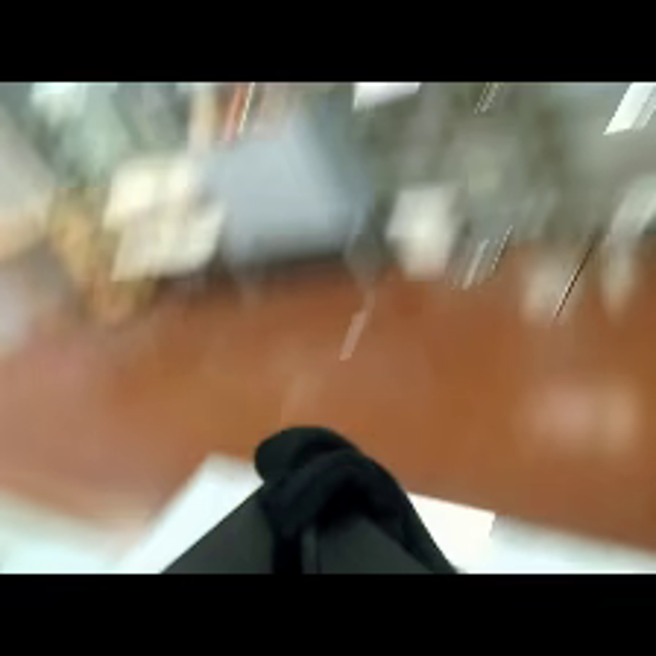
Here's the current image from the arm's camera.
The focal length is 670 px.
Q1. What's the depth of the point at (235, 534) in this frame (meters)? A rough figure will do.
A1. about 0.15 meters

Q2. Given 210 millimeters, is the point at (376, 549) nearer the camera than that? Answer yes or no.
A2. yes

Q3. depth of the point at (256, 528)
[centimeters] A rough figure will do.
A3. about 15 centimeters

